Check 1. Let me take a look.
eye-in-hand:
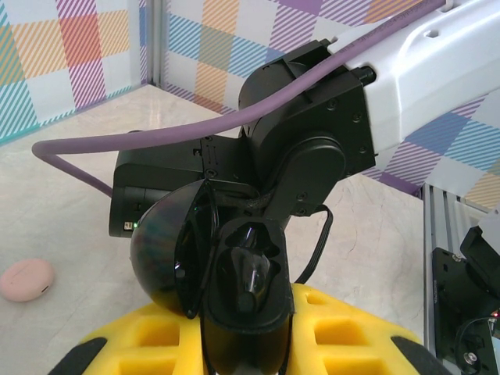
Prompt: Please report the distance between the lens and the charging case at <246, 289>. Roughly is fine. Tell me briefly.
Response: Approximately 6 centimeters.

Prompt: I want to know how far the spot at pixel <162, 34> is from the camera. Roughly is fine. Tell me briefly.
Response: About 77 centimeters from the camera.

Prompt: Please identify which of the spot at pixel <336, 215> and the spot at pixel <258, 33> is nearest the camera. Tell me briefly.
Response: The spot at pixel <336, 215> is nearer.

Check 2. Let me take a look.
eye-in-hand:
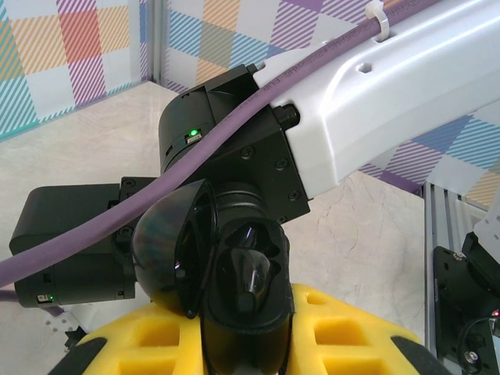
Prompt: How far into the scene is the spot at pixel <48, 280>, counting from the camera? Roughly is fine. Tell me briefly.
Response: Depth: 16 centimeters.

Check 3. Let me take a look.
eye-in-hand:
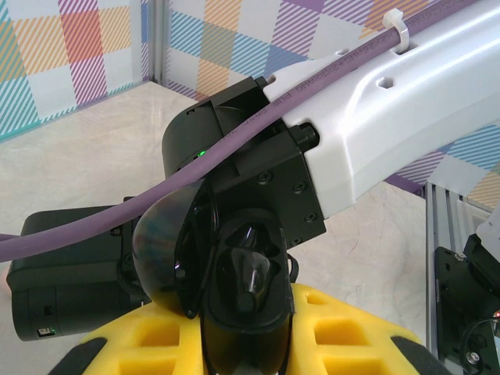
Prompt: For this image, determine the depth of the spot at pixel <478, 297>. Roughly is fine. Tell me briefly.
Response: That's 40 centimeters.

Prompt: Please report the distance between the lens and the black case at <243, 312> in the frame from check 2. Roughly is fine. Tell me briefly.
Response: About 6 centimeters.

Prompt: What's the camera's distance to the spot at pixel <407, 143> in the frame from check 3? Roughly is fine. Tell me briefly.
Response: About 13 centimeters from the camera.

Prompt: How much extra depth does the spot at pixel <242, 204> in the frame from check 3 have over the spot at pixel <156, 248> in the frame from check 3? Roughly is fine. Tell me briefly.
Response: It's 5 centimeters farther away.

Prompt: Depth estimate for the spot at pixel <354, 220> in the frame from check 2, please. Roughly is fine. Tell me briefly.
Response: Somewhere near 54 centimeters.

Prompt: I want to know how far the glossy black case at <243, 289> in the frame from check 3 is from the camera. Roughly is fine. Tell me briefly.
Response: Around 7 centimeters.

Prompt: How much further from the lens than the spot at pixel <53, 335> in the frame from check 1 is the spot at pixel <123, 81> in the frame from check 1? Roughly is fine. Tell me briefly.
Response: Around 44 centimeters deeper.

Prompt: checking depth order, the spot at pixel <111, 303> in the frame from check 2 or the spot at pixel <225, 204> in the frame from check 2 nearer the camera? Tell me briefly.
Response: The spot at pixel <225, 204> in the frame from check 2 sits closer.

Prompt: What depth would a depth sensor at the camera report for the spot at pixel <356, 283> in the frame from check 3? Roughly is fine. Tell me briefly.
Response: It's roughly 44 centimeters from the lens.

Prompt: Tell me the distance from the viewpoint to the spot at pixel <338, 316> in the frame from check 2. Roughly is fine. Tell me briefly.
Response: The depth is 7 centimeters.

